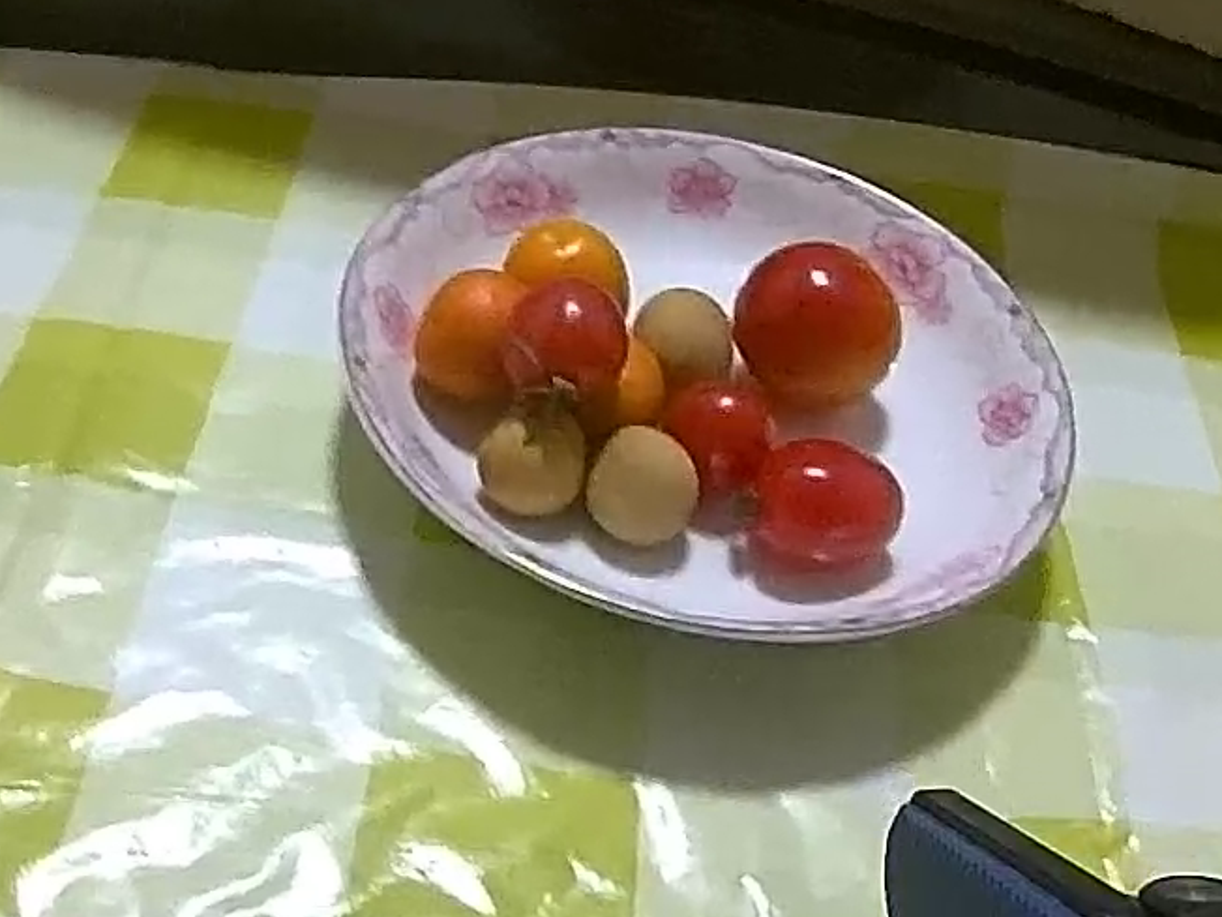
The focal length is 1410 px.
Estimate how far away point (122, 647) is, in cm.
29.1
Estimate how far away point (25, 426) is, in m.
0.333
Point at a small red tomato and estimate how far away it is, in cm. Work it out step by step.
Position in the image: (829, 509)
Endpoints: (826, 439), (826, 571)
Size in the image = 571 - 439 = 132 px
True size ~ 2.9 cm
Depth = focal length * true size / size in the image = 1410 * 2.9 / 132 = 31.0 cm
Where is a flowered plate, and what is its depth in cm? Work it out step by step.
Position in the image: (975, 417)
Endpoints: (339, 298), (1069, 468)
Size in the image = sqrt((1069 - 339)**2 + (468 - 298)**2) = 750 px
True size ~ 17.8 cm
Depth = focal length * true size / size in the image = 1410 * 17.8 / 750 = 33.5 cm
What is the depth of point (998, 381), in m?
0.342
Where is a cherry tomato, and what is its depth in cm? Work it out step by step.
Position in the image: (819, 315)
Endpoints: (765, 259), (868, 391)
Size in the image = sqrt((868 - 765)**2 + (391 - 259)**2) = 167 px
True size ~ 4.1 cm
Depth = focal length * true size / size in the image = 1410 * 4.1 / 167 = 34.6 cm
